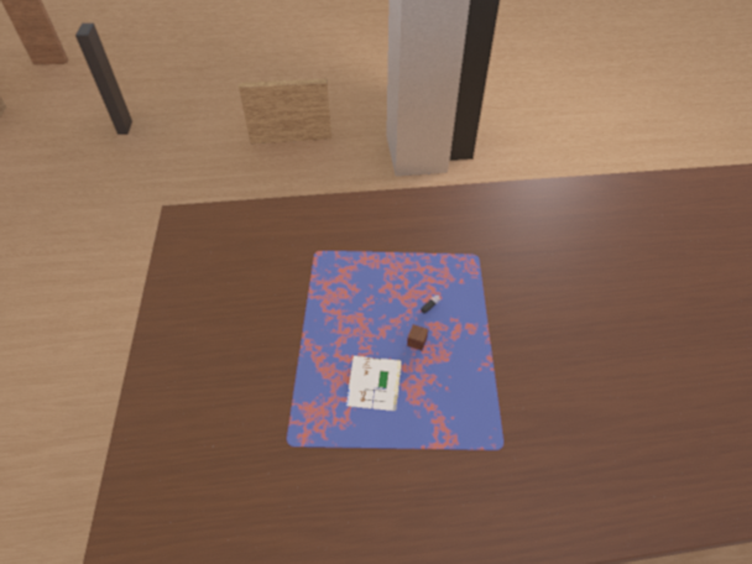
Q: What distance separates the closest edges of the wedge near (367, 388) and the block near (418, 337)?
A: 4.2 cm.
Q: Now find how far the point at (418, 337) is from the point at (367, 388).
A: 12.4 cm.
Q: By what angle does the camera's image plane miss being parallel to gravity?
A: 50°.
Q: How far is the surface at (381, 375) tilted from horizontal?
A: 12°.
